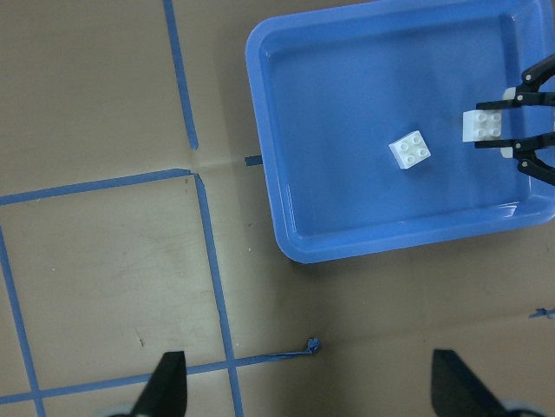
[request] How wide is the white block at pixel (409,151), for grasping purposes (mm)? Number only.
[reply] 36
